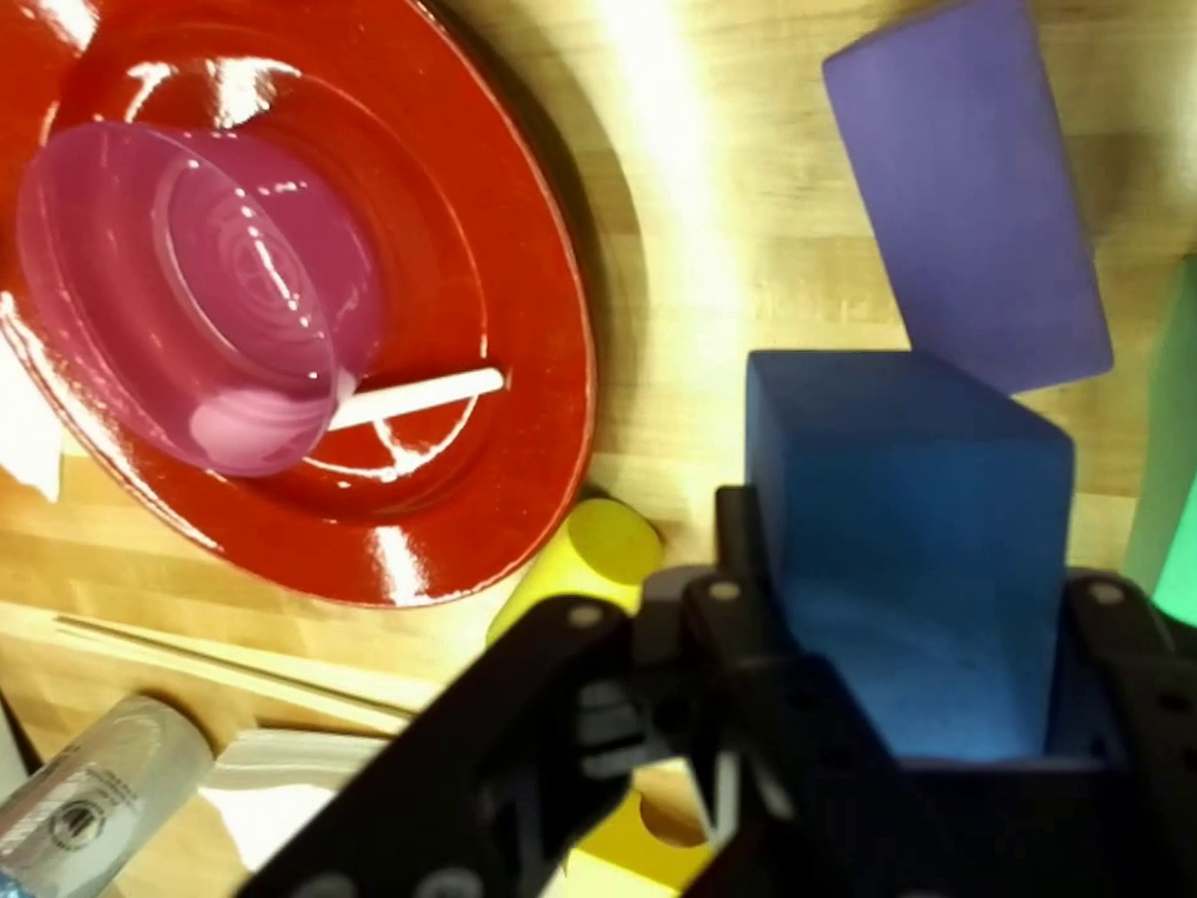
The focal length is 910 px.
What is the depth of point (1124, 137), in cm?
22.7
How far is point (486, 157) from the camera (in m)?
0.27
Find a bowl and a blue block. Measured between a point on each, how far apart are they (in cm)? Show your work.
Bowl: at (196, 280), depth ~ 33.4 cm
Blue block: at (922, 585), depth ~ 12.2 cm
Gap in the image plane ~ 22.7 cm
Depth gap = 33.4 - 12.2 = 21.2 cm
Straight-line distance = sqrt(gap in the image plane**2 + depth gap**2) = sqrt(22.7**2 + 21.2**2) = 31.1 cm
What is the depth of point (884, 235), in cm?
18.1
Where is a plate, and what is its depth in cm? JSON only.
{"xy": [536, 312], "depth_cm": 28.5}
